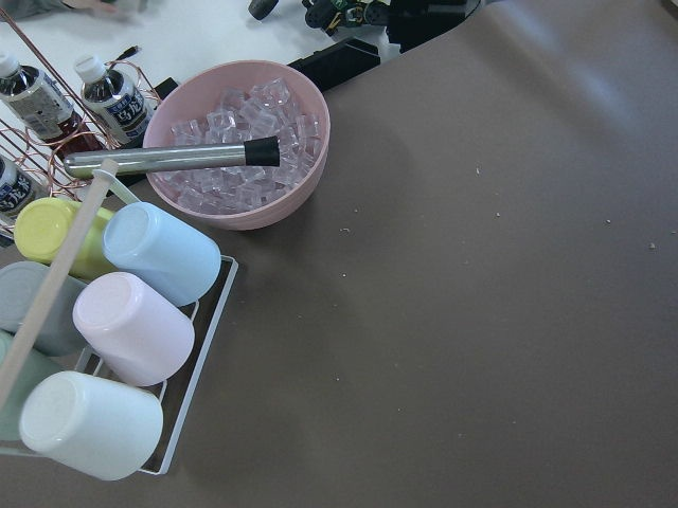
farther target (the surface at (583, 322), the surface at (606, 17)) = The surface at (606, 17).
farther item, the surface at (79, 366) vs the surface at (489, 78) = The surface at (489, 78).
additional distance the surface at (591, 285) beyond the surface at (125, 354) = 11.3 cm.
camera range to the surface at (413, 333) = 50.4 cm.
